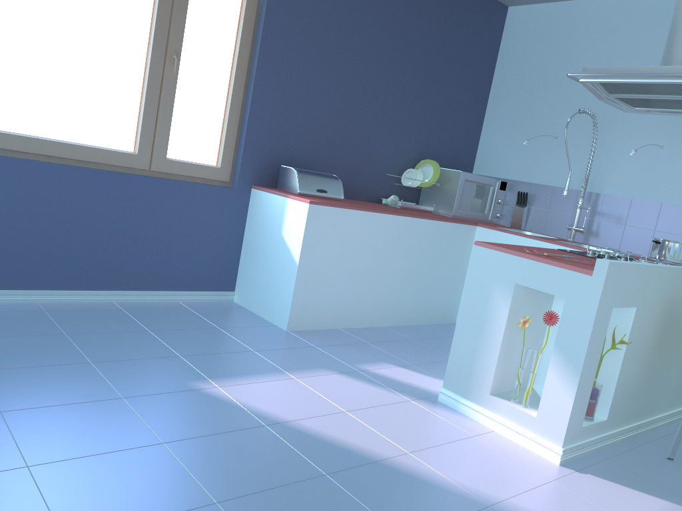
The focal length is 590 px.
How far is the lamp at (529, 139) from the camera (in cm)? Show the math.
Edges: (523, 142), (557, 136)
Actual size ≈ 25.8 cm
Apparent size = √((557 − 523)² + (142 − 136)²) = 35 px
Distance = focal length × actual size ÷ apparent size = 590 × 25.8 ÷ 35 = 434.9 cm
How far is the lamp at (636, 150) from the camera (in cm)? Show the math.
Edges: (629, 153), (663, 145)
Actual size ≈ 22.0 cm
Apparent size = √((663 − 629)² + (153 − 145)²) = 35 px
Distance = focal length × actual size ÷ apparent size = 590 × 22.0 ÷ 35 = 370.9 cm
